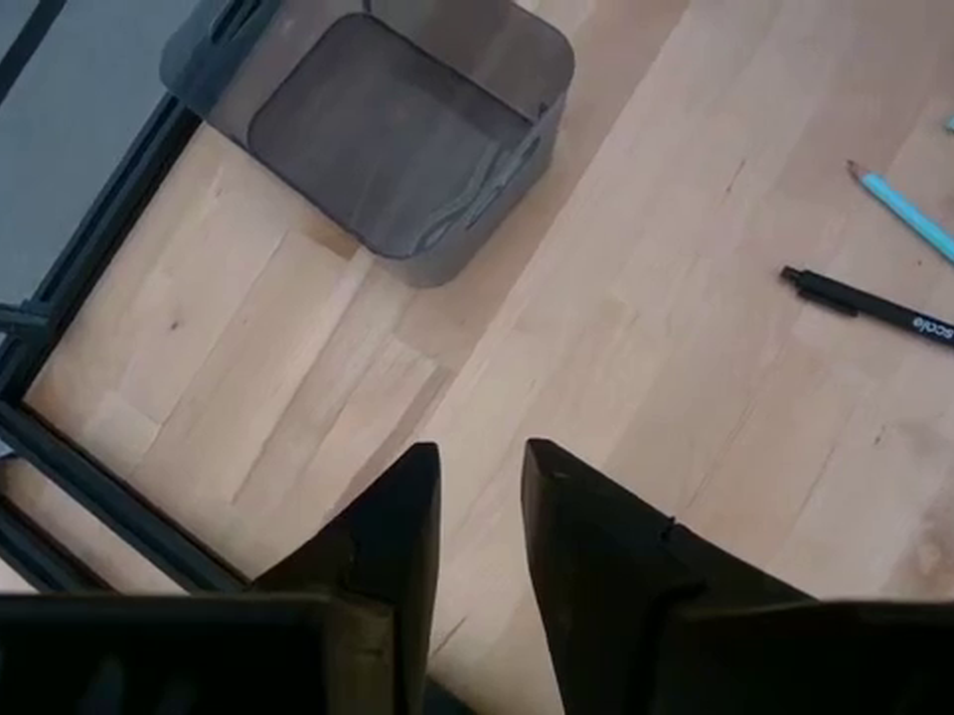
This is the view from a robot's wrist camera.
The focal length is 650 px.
Operator: Give me the side offset to the grey bin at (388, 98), measured from the fingertips.
Robot: Left by 3.0 cm.
Operator: Ignoring left-right and up-down, how far ahead of the fingers along the tool axis is the black pen at (821, 288)?
Robot: 22.7 cm.
Operator: Do you need to move left to be aligned with the black pen at (821, 288)?
Robot: No.
Operator: In the wrist-mounted camera's picture, how far above or below the tool's aim does the grey bin appear?
Robot: Up by 7.5 cm.
